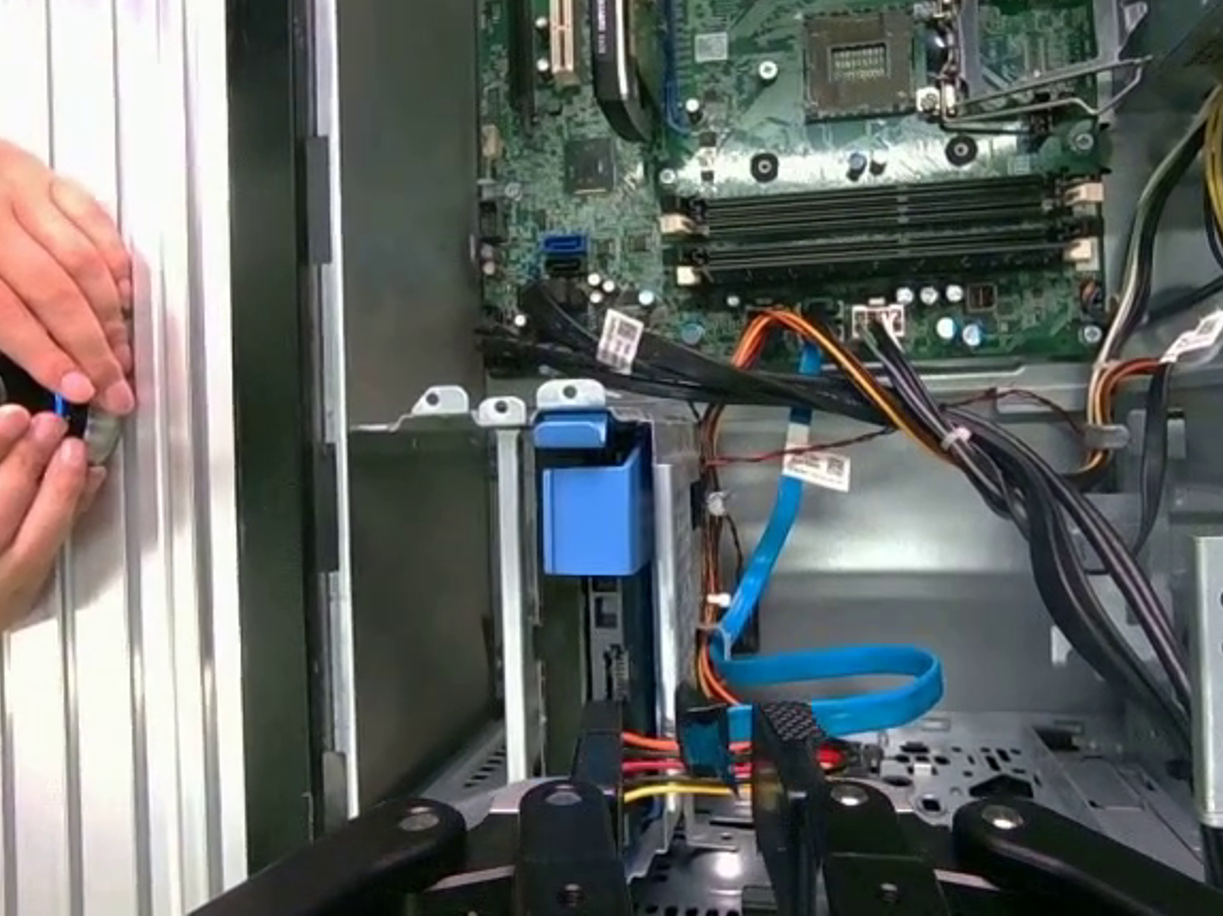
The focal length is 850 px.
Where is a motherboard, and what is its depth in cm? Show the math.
Pixel: (823, 105)
Edge pixels: (482, 127), (1102, 127)
Apparent size = 1102 - 482 = 620 px
Actual size ≈ 24.4 cm
Distance from the camera = focal length × actual size / apparent size = 850 × 24.4 / 620 = 33.5 cm
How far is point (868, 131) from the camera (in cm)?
33.1
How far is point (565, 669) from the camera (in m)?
0.212
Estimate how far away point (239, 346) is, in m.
0.207
